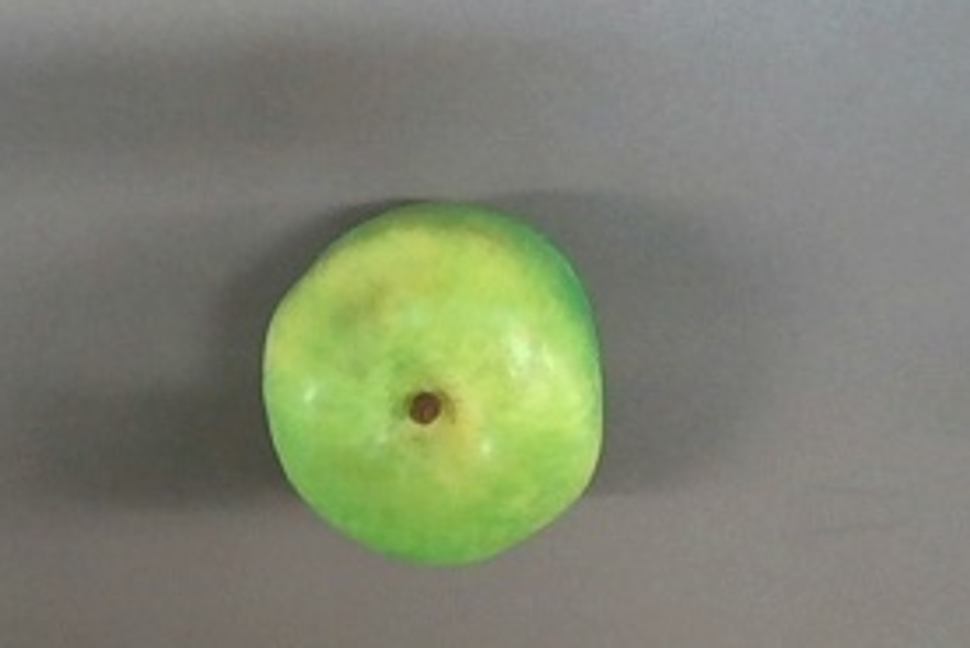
A grasp on the round green apple at pixel (428, 355) requires a jaw opening of about 7.3 cm.
